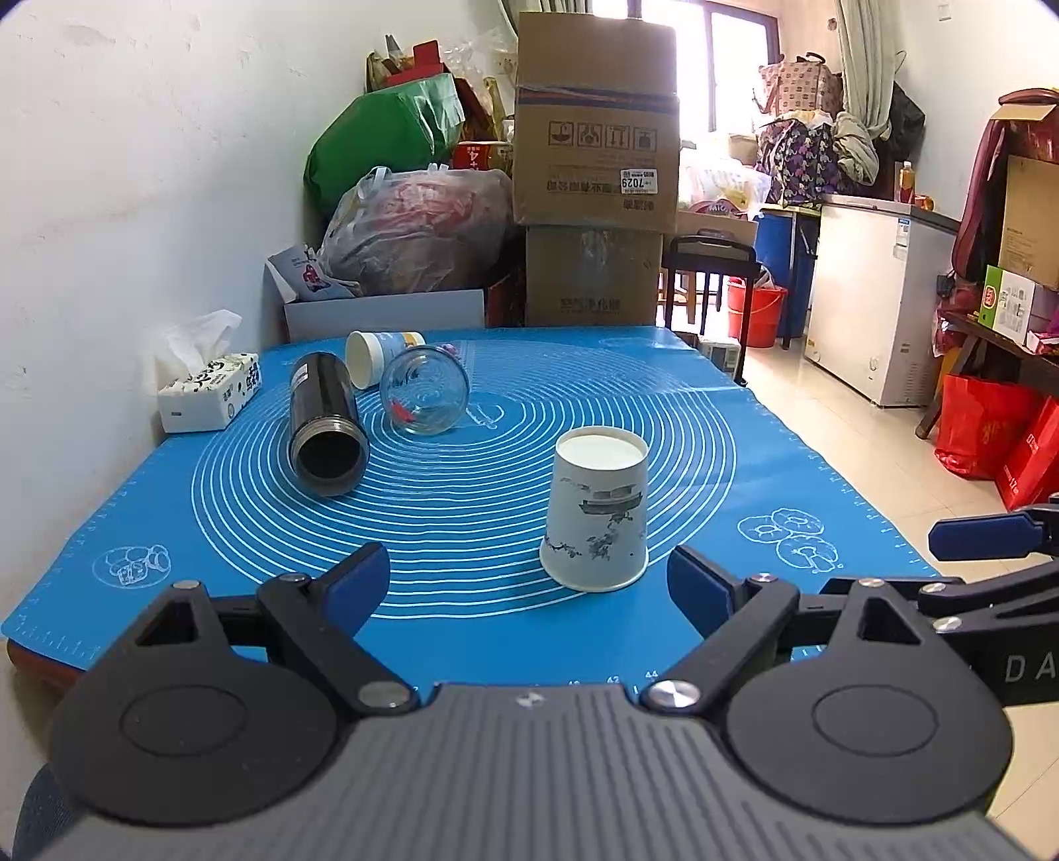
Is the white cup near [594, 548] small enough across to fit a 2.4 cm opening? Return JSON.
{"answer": false}
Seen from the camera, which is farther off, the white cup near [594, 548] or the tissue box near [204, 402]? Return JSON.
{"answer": "tissue box"}
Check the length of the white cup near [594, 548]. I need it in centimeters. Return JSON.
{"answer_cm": 9.6}
